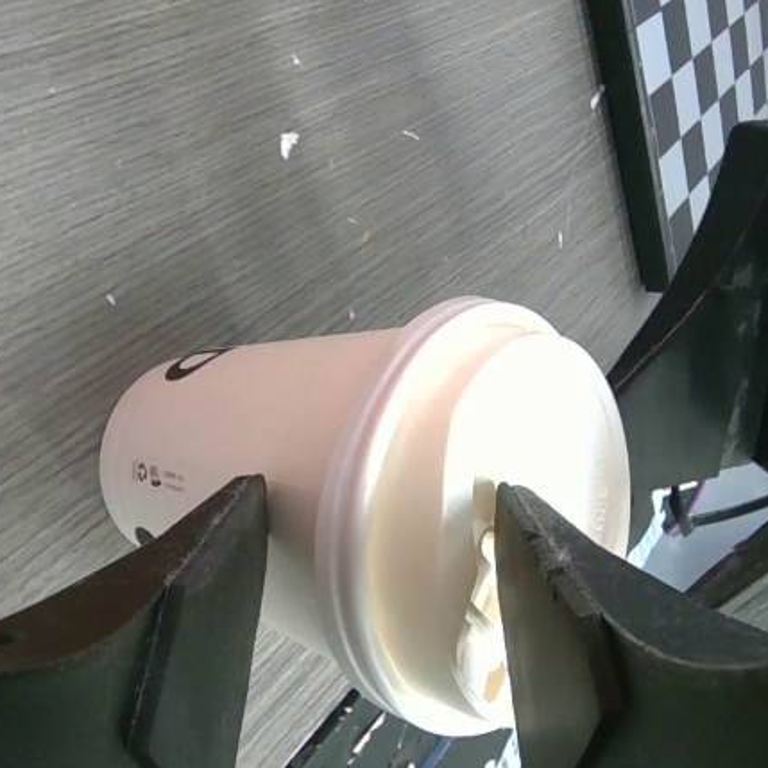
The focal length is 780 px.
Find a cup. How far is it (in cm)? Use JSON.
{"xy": [387, 421], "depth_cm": 13.9}
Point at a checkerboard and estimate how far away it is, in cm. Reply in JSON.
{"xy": [709, 13], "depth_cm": 47.3}
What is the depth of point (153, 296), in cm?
22.0
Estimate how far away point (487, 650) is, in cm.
14.5
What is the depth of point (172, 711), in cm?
8.4
